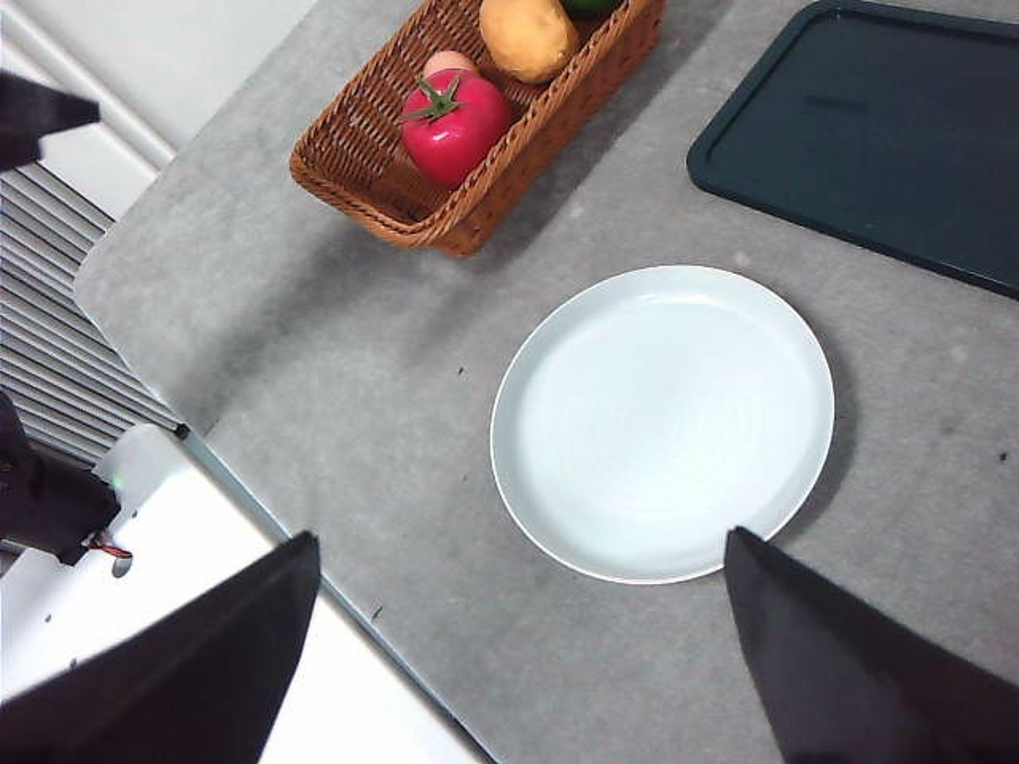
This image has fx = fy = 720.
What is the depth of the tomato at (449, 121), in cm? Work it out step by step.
Real size: about 7.3 cm
Edges: (415, 163), (483, 80)
Apparent size = sqrt((483 - 415)^2 + (163 - 80)^2) = 107 px
Distance from the camera = focal length * real size / apparent size = 720 * 7.3 / 107 = 49.1 cm
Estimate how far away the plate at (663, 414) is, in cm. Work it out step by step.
Real size: about 18.5 cm
Edges: (511, 514), (810, 333)
Apparent size = sqrt((810 - 511)^2 + (514 - 333)^2) = 350 px
Distance from the camera = focal length * real size / apparent size = 720 * 18.5 / 350 = 38.1 cm
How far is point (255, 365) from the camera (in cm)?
56.5
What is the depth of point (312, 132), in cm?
56.4
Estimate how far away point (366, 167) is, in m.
0.596
